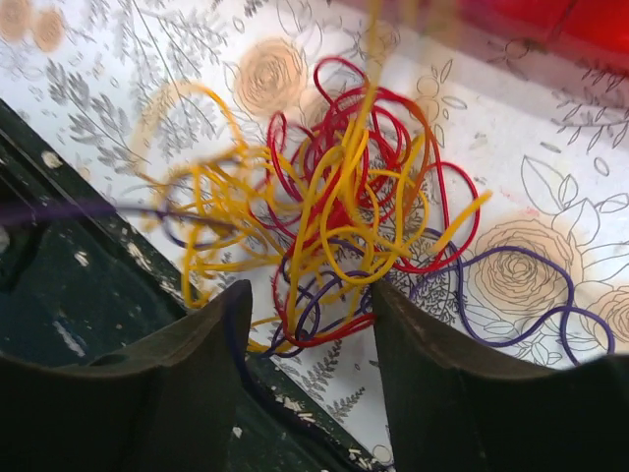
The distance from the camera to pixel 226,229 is 20.5 centimetres.
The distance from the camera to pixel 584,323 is 14.7 centimetres.
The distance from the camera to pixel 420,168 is 16.8 centimetres.
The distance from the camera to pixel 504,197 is 15.7 centimetres.
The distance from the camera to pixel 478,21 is 15.9 centimetres.
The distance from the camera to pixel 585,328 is 14.7 centimetres.
